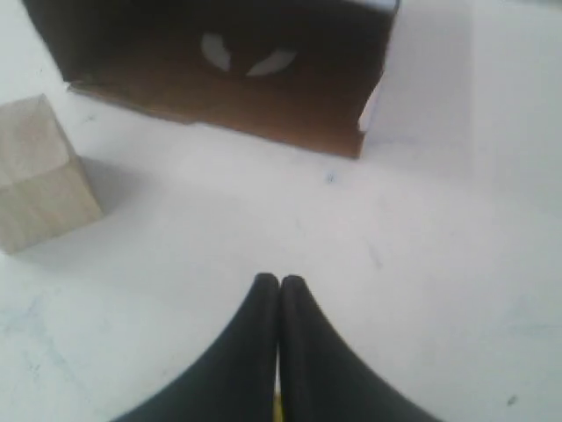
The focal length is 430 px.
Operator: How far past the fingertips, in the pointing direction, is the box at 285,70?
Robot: 10.9 in or so.
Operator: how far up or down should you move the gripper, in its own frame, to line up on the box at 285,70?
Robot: The up/down move of the end effector in its own frame that lines it up with the box at 285,70 is 1.6 in up.
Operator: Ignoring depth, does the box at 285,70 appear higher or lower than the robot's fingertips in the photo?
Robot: In the photo, the box at 285,70 appears higher than the robot's fingertips.
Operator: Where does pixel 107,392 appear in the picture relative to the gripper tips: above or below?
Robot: In the picture, pixel 107,392 is below the gripper tips.
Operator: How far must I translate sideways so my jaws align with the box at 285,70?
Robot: For the box at 285,70: 0.3 in to the right.
